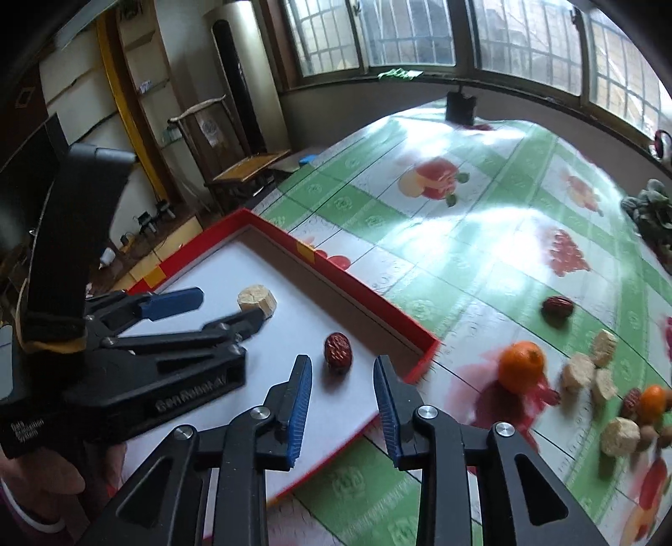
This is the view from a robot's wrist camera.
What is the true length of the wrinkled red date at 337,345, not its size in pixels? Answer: close to 2.7 cm
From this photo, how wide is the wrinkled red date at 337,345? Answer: Somewhere near 1.7 cm.
